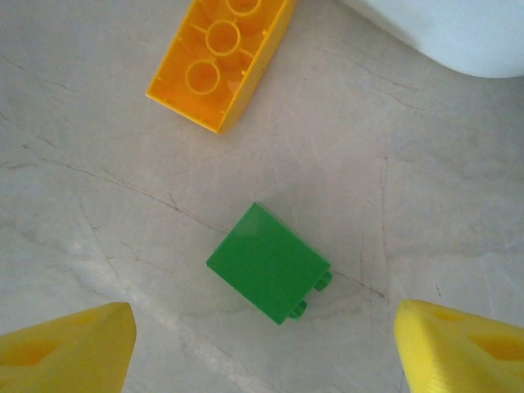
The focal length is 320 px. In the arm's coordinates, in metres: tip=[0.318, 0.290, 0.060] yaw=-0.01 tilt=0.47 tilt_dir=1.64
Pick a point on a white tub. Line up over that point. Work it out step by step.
White tub: at (473, 37)
Going straight down, the gripper lands at: (266, 289)
Gap right in the picture ≈ 0.064 m
Gap up in the picture ≈ 0.083 m
Picture right, in the arm's axes = (cos(yaw), sin(yaw)) = (cos(-0.01), sin(-0.01)) = (1.000, -0.010)
Picture up, in the arm's axes = (-sin(yaw), cos(yaw)) = (0.010, 1.000)
Move = gap right × picture right + gap up × picture up = 0.064 × (1.000, -0.010) + 0.083 × (0.010, 1.000) = (0.065, 0.082) m
New position = tip + move = (0.318, 0.290) + (0.065, 0.082) = (0.383, 0.372) m
Distance to move = √(0.065² + 0.082²) = 0.105 m
Already lined up (within 0.02 m)? 0.105 ≥ 0.02, so no
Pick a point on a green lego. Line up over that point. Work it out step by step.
Green lego: at (263, 259)
Going straight down, the gripper lands at: (266, 289)
Gap right in the picture ≈ -0.001 m
Gap up in the picture ≈ 0.012 m
Picture right, in the arm's axes = (cos(yaw), sin(yaw)) = (cos(-0.01), sin(-0.01)) = (1.000, -0.010)
Picture up, in the arm's axes = (-sin(yaw), cos(yaw)) = (0.010, 1.000)
Move = gap right × picture right + gap up × picture up = -0.001 × (1.000, -0.010) + 0.012 × (0.010, 1.000) = (-0.001, 0.012) m
New position = tip + move = (0.318, 0.290) + (-0.001, 0.012) = (0.317, 0.302) m
Distance to move = √((-0.001)² + 0.012²) = 0.012 m
Already lined up (within 0.02 m)? 0.012 < 0.02, so yes
